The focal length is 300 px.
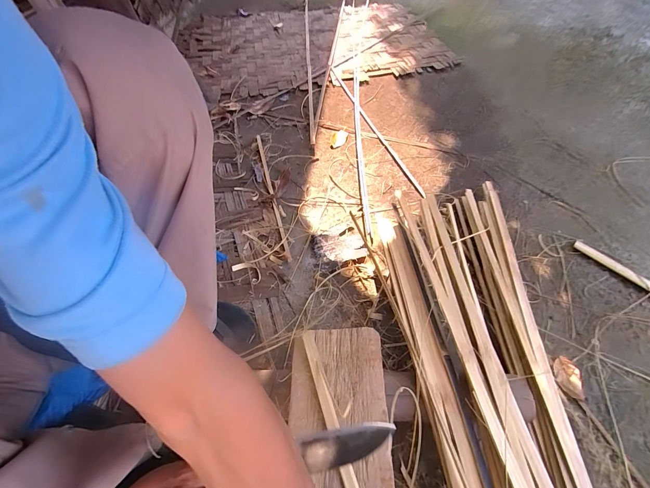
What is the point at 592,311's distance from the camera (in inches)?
22.16

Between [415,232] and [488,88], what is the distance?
0.849m

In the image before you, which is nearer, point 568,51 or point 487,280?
point 487,280

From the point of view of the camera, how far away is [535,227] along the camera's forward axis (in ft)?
2.250

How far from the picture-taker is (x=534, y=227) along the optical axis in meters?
0.687

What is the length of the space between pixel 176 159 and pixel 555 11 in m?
2.147

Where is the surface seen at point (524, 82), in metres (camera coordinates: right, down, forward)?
(0.711, -0.575, 1.062)

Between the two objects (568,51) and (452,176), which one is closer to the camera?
(452,176)

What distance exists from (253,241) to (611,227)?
31.91 inches

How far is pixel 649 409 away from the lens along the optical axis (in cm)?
47.0

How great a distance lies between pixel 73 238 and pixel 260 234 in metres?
0.531

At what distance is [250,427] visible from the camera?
0.213 meters

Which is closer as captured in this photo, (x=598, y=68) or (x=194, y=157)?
(x=194, y=157)

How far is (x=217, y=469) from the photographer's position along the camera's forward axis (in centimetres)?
21.4

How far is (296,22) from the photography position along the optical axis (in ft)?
4.451

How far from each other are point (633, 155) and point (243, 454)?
115.2cm

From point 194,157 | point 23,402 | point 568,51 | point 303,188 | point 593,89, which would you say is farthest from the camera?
point 568,51

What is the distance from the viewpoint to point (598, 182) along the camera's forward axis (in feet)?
2.534

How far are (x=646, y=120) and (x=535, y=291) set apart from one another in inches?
31.90

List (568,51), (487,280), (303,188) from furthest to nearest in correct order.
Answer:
1. (568,51)
2. (303,188)
3. (487,280)

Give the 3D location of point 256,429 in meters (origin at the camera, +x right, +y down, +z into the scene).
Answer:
(-0.049, 0.133, 0.214)

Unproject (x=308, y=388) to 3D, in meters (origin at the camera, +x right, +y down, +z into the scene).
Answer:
(-0.022, 0.190, 0.391)

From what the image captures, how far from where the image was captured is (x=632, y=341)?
0.527 metres
